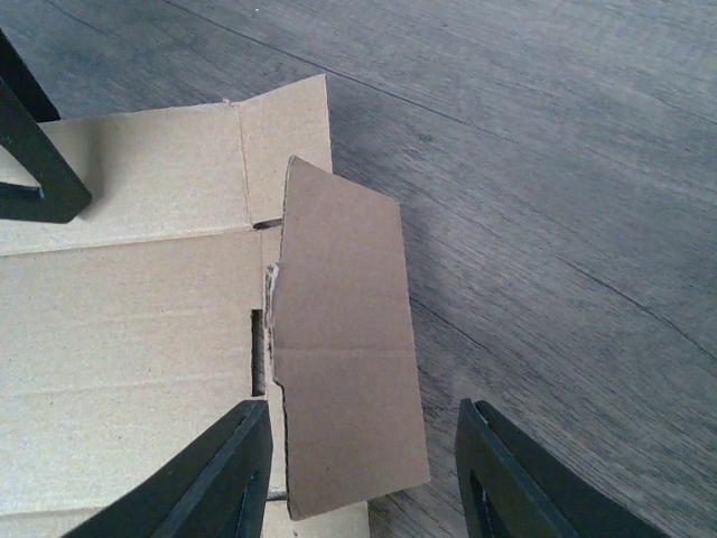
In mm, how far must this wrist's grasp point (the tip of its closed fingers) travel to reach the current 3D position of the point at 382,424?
24

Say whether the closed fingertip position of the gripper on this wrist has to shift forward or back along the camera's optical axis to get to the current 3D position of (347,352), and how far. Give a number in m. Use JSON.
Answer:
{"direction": "forward", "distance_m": 0.019}

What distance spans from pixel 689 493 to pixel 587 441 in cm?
3.1

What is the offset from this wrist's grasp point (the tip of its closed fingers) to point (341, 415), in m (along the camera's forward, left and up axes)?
(0.012, 0.005, -0.002)

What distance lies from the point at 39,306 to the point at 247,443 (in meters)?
0.129

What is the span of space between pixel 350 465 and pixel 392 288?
5.2 centimetres

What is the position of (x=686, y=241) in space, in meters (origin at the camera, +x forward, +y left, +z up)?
(0.161, -0.123, 0.010)

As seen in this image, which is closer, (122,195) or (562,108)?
(122,195)

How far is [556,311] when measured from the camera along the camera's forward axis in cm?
15.5

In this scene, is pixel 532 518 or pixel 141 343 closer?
pixel 532 518

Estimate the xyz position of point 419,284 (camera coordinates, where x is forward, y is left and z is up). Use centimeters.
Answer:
(16.2, -2.3, -0.6)

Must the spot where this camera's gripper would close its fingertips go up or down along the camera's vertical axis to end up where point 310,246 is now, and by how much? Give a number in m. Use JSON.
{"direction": "up", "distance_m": 0.040}

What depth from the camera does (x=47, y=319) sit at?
16.0 centimetres

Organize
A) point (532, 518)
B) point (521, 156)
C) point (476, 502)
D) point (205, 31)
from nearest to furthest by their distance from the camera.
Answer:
1. point (532, 518)
2. point (476, 502)
3. point (521, 156)
4. point (205, 31)

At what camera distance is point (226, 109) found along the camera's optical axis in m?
0.162

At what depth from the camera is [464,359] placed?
0.495 feet

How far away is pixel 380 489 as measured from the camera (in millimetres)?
111

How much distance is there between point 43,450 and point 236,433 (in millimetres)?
117

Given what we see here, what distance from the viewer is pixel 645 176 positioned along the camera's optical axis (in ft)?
0.561

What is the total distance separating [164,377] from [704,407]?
181 mm

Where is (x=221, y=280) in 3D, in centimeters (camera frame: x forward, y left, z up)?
(16.1, 5.0, -0.4)

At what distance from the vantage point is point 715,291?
153 mm

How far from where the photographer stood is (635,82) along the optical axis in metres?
0.187

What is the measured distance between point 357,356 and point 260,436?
0.036 metres

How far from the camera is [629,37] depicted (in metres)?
0.196

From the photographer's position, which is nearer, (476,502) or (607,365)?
(476,502)

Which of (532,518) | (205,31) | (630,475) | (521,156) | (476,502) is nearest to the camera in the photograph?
(532,518)
